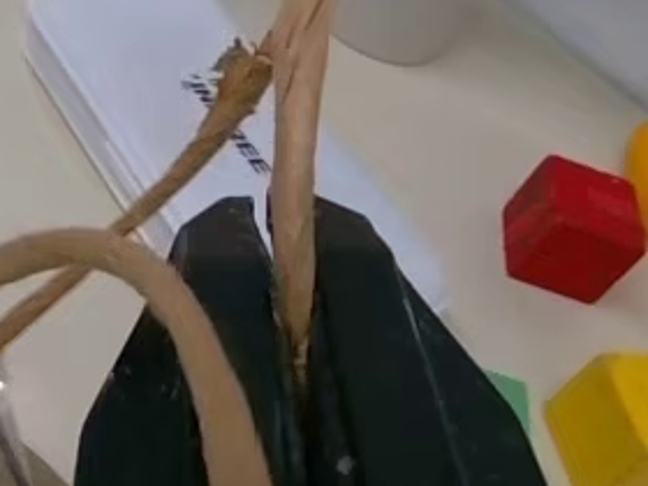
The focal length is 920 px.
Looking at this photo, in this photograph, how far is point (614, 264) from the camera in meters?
0.42

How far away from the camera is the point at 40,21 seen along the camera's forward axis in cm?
36.7

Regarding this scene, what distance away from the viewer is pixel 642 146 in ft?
1.64

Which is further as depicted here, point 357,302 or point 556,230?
point 556,230

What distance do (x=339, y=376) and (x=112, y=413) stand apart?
0.052 ft

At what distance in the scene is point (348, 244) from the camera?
75 mm

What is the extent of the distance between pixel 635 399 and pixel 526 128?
0.656ft

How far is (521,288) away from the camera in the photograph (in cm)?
42.8

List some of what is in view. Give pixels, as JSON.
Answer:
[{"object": "cord handle", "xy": [292, 86]}]

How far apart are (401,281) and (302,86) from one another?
1.9cm

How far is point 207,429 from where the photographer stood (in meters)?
0.06

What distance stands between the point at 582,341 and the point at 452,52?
187 millimetres

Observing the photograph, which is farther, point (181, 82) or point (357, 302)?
point (181, 82)

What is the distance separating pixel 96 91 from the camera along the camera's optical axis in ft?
1.16

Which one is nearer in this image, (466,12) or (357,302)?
(357,302)

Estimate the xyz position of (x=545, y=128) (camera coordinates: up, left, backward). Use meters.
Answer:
(0.063, -0.118, -0.515)

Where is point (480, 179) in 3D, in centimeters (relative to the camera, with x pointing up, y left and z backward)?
(3.2, -7.5, -46.4)

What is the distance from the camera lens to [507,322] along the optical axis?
410 mm
